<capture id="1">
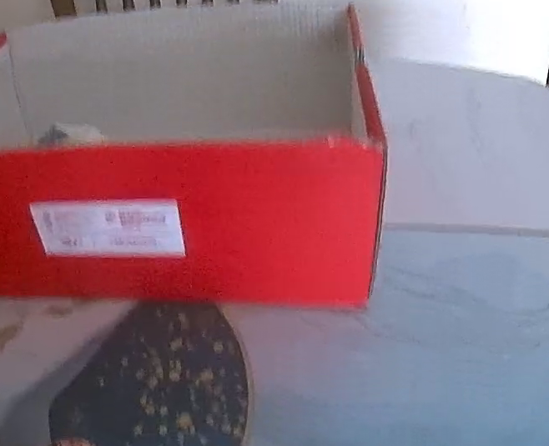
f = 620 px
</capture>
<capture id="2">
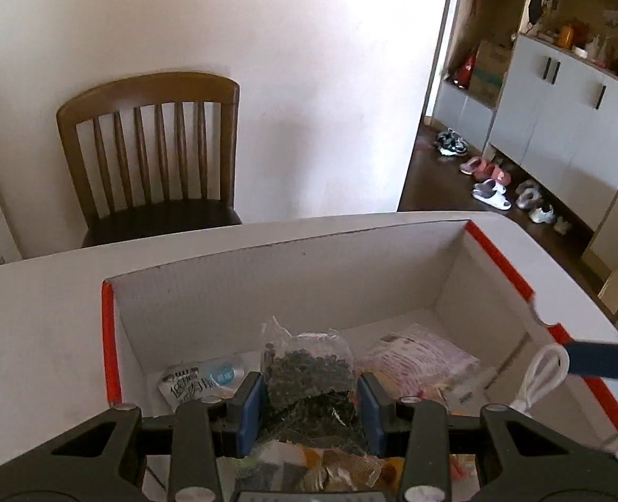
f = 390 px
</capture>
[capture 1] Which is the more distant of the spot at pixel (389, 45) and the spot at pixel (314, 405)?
My answer is the spot at pixel (389, 45).
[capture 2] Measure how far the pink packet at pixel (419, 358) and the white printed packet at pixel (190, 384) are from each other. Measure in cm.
Close to 16.9 centimetres.
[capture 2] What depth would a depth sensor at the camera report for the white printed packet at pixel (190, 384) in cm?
27.0 centimetres.
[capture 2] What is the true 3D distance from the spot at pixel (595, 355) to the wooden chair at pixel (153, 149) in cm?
I'd say 102.5 centimetres.
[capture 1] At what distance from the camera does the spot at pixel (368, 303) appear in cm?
That's 35.0 centimetres.
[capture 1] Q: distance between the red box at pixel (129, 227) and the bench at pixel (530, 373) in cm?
~22.6 centimetres
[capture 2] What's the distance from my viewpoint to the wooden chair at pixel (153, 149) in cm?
Close to 95.3 centimetres.
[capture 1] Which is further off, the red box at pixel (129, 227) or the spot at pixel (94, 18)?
Looks like the spot at pixel (94, 18).
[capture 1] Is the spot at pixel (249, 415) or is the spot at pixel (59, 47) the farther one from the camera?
Probably the spot at pixel (59, 47).
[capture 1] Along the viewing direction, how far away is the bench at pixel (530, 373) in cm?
Depth: 30.8 centimetres.
